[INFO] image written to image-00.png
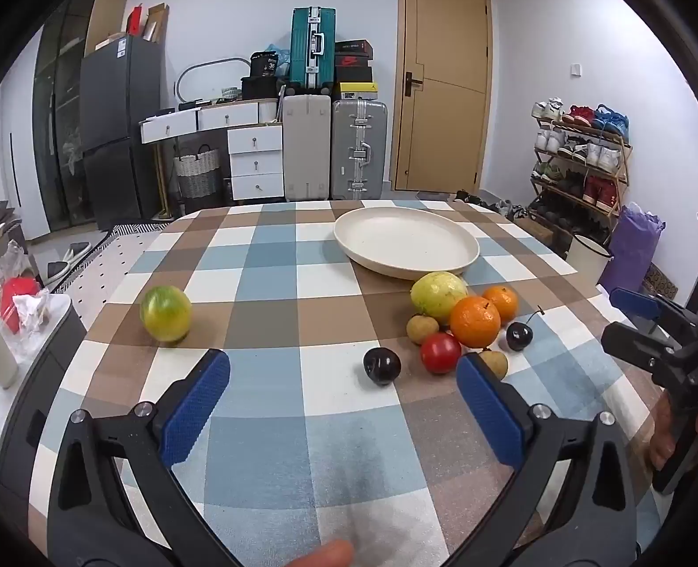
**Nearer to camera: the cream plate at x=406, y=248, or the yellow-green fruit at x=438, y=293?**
The yellow-green fruit.

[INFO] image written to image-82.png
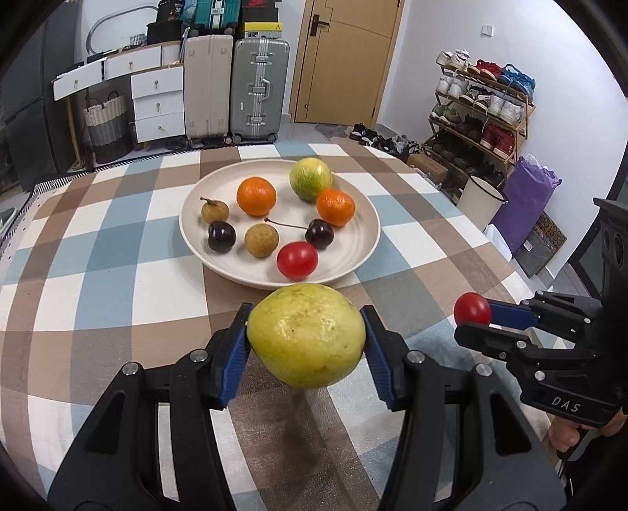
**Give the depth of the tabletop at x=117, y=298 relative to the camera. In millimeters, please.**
188 mm.

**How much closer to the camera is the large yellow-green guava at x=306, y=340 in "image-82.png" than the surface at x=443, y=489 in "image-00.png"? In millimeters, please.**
61 mm.

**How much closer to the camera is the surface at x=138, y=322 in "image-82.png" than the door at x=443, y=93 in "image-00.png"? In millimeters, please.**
1954 mm.

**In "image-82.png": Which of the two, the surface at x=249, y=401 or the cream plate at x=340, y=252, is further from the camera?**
The cream plate at x=340, y=252.

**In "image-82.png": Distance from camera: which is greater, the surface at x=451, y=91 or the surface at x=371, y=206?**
The surface at x=451, y=91.

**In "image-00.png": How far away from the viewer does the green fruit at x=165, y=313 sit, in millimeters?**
221 mm.

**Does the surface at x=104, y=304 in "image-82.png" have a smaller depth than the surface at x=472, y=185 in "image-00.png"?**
Yep.

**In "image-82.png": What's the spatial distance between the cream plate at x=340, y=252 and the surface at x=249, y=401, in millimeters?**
185 mm.

